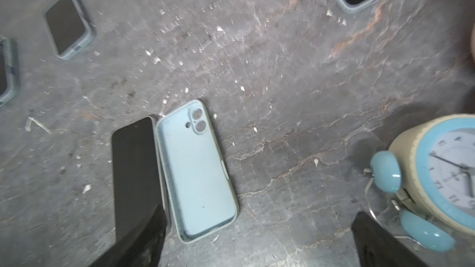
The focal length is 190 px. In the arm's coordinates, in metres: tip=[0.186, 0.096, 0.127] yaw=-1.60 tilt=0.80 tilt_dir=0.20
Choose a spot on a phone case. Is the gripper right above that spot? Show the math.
Phone case: pixel (202, 197)
Going straight down, the gripper lands at: (282, 195)
Gap right in the image ~ -0.095 m
Gap up in the image ~ -0.003 m
Image right, in the arm's axes = (cos(yaw), sin(yaw)) = (cos(-1.60), sin(-1.60)) = (-0.029, -1.000)
Image up, in the arm's axes = (-sin(yaw), cos(yaw)) = (1.000, -0.029)
Move = gap right * image right + gap up * image up = -0.095 * (-0.029, -1.000) + (-0.003) * (1.000, -0.029) = (0.000, 0.095) m
Goal = tip + move = (0.186, 0.096) + (0.000, 0.095) = (0.186, 0.191) m
Length of the move = sqrt(0.000**2 + 0.095**2) = 0.095 m
Lined up (within 0.02 m)? 0.095 >= 0.02, so no
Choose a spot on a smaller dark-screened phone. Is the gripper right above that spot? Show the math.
Smaller dark-screened phone: pixel (138, 180)
Going straight down, the gripper lands at: (282, 195)
Gap right in the image ~ -0.186 m
Gap up in the image ~ 0.015 m
Image right, in the arm's axes = (cos(yaw), sin(yaw)) = (cos(-1.60), sin(-1.60)) = (-0.029, -1.000)
Image up, in the arm's axes = (-sin(yaw), cos(yaw)) = (1.000, -0.029)
Move = gap right * image right + gap up * image up = -0.186 * (-0.029, -1.000) + 0.015 * (1.000, -0.029) = (0.020, 0.186) m
Goal = tip + move = (0.186, 0.096) + (0.020, 0.186) = (0.206, 0.282) m
Length of the move = sqrt(0.020**2 + 0.186**2) = 0.187 m
Lined up (within 0.02 m)? 0.187 >= 0.02, so no
